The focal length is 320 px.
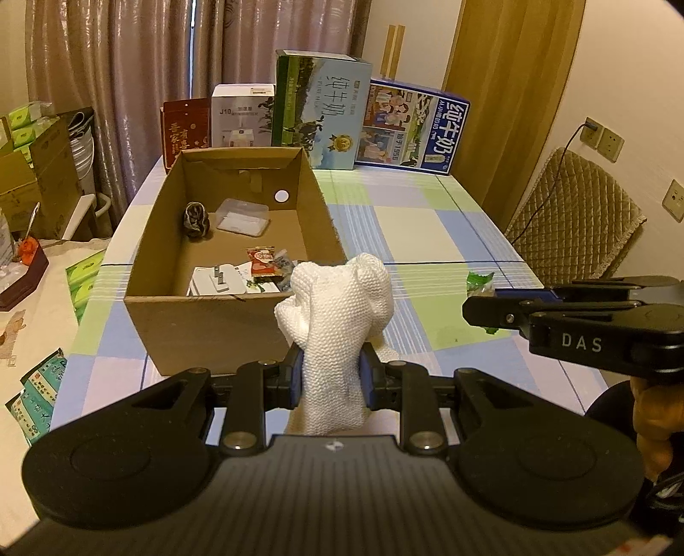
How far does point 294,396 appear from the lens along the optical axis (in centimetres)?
10.2

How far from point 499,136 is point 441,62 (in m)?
0.329

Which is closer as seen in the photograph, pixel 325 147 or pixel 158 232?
pixel 158 232

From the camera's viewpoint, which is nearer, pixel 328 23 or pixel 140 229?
pixel 140 229

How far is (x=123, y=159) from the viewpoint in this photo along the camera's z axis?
1.379 metres

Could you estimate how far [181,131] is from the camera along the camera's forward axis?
0.593 metres

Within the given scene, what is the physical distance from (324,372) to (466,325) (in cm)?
38.3

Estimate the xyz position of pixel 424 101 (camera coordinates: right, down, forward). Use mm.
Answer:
(224, -418, 686)

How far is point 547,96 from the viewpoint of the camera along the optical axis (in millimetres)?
801

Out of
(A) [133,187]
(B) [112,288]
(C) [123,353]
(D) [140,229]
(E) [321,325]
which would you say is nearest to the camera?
(E) [321,325]

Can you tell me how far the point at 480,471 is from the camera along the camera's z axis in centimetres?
4.6

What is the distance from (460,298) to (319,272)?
408mm

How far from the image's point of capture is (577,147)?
794mm

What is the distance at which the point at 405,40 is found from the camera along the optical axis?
902mm

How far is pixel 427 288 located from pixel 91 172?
165.3cm

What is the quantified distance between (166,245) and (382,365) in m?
0.375

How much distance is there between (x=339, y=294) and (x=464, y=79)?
90.4cm

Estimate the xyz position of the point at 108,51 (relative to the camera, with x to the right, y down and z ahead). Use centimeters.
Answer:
(-108.6, -105.6, 95.6)

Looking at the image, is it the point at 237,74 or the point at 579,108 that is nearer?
the point at 579,108

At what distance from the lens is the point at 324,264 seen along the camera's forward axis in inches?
15.63

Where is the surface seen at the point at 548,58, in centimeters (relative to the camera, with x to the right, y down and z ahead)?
(71.0, -70.2, 69.5)

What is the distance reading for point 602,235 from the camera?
0.697m

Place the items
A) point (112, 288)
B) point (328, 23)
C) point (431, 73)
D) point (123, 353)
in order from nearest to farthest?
point (123, 353) < point (112, 288) < point (431, 73) < point (328, 23)
